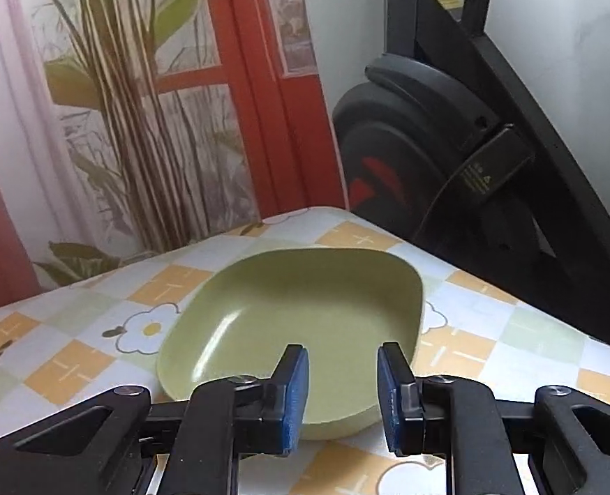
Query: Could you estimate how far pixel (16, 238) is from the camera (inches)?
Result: Approx. 21.8 in
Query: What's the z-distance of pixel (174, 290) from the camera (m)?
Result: Approx. 0.410 m
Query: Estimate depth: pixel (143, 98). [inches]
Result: Approx. 21.2 in
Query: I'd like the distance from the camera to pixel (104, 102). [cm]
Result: Approx. 52.8 cm
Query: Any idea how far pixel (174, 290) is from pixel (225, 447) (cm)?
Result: Approx. 34.9 cm
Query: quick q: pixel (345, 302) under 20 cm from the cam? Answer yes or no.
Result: No
